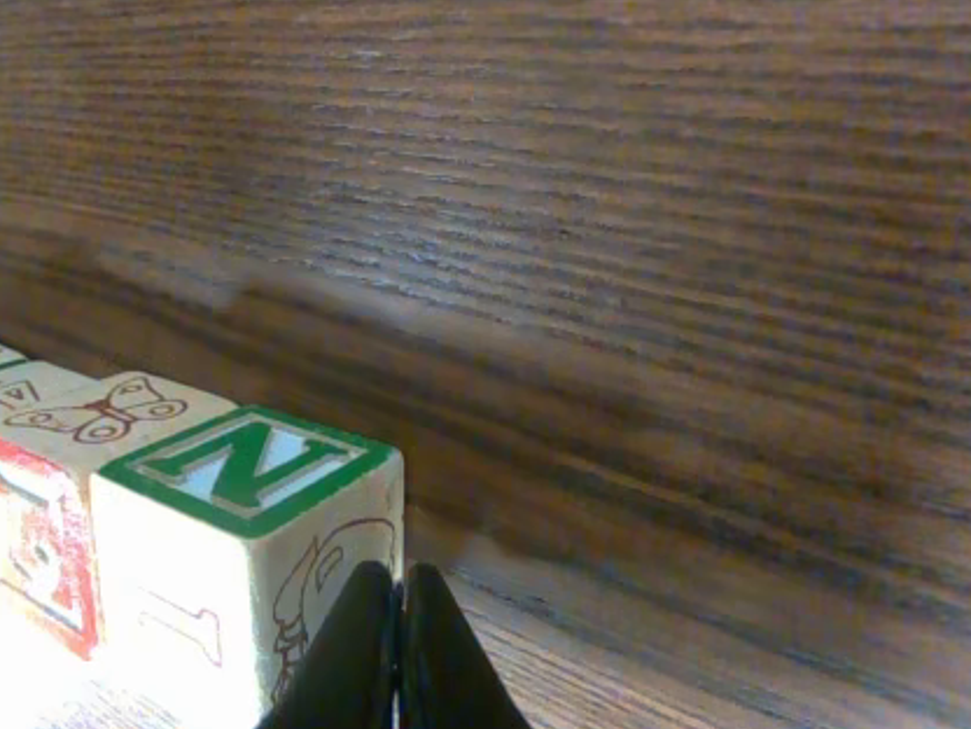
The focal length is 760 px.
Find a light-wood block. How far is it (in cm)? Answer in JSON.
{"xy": [38, 449], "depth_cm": 10.5}
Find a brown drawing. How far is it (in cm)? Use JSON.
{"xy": [101, 421], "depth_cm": 11.5}
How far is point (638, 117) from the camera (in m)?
0.079
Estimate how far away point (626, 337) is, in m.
0.084
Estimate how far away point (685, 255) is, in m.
0.079
